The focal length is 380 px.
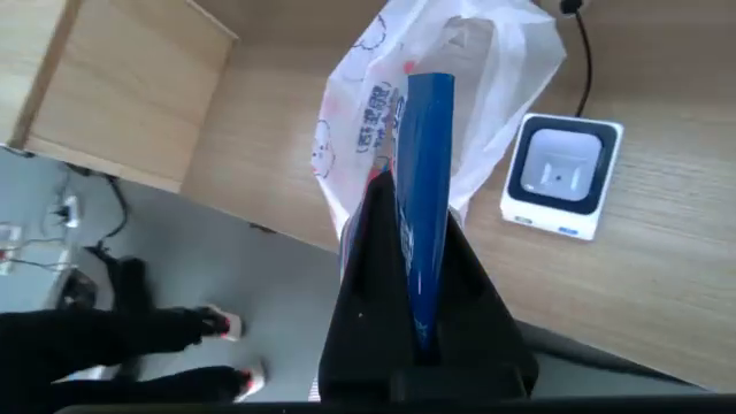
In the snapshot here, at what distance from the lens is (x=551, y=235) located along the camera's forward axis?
0.425 m

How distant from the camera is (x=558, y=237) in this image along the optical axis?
1.386 feet

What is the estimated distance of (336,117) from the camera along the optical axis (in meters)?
0.471

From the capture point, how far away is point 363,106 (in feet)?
1.631

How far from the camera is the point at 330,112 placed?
1.518ft
